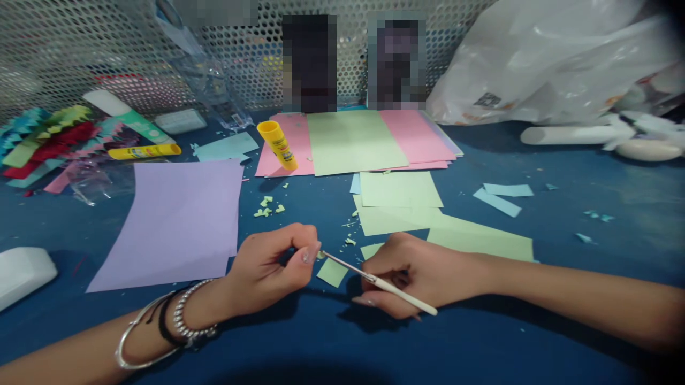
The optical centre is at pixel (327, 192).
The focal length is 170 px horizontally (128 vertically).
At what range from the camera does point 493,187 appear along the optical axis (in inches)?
9.30

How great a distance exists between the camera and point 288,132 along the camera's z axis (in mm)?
327

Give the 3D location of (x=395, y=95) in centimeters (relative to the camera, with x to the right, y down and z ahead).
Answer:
(12.4, -23.5, 30.7)

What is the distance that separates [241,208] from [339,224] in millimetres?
141

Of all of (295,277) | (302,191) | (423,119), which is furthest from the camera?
(423,119)

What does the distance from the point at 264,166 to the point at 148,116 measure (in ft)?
0.91

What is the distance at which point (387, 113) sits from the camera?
342 millimetres

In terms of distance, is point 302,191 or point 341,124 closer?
point 302,191

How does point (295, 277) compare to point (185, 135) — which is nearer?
point (295, 277)

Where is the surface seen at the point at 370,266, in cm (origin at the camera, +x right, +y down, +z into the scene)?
(3.5, 8.2, 14.0)

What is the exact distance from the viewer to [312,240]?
0.396ft

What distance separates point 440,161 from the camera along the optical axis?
26.3cm

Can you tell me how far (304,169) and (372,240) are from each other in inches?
6.61

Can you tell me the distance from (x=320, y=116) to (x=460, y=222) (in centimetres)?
34.5

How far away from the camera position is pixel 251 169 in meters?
0.28

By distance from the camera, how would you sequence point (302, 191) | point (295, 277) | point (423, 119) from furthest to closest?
point (423, 119), point (302, 191), point (295, 277)

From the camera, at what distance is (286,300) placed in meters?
0.17

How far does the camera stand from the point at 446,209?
220 mm

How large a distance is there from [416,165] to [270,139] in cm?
21.5

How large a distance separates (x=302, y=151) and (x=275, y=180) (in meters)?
0.08

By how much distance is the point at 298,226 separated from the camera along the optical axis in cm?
12.4

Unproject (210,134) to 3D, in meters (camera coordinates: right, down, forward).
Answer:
(-0.239, -0.154, 0.339)
